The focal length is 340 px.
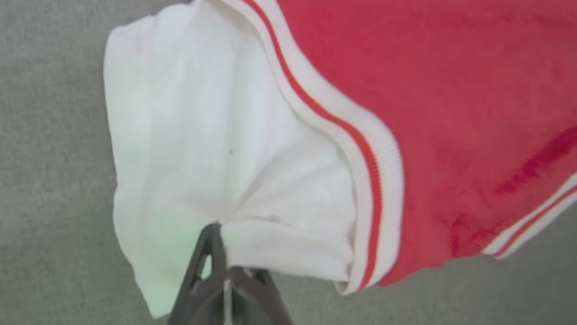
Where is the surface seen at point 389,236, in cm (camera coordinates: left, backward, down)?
(-4.9, -17.5, 3.7)

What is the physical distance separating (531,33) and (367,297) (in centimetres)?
18.4

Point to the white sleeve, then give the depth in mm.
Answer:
[215, 171], 151 mm

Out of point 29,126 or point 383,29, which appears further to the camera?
point 383,29

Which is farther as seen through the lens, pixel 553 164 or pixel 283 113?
pixel 553 164

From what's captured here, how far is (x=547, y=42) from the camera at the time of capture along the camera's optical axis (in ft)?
0.733

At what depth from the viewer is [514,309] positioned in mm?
235

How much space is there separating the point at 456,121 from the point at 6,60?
0.240 m

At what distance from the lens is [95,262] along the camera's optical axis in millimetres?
150

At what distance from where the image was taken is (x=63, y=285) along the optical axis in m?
0.145

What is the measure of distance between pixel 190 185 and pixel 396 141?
0.107 m

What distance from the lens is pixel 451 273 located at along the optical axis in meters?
0.221

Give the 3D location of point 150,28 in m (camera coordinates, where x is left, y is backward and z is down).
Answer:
(0.069, -0.163, -0.067)

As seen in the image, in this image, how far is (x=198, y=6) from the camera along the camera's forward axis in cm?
17.0

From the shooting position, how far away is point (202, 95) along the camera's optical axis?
0.525ft

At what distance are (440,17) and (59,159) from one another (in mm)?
221

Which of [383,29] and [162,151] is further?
[383,29]

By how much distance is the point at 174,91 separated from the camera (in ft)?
0.521
